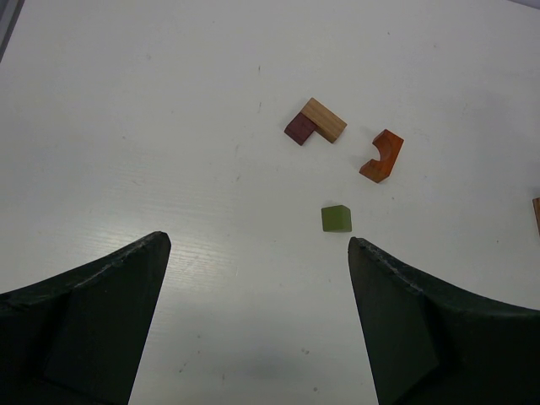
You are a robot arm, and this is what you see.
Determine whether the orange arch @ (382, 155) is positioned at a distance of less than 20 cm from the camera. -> no
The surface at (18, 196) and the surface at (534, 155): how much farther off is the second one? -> 16.5 cm
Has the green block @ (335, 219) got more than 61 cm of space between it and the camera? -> no
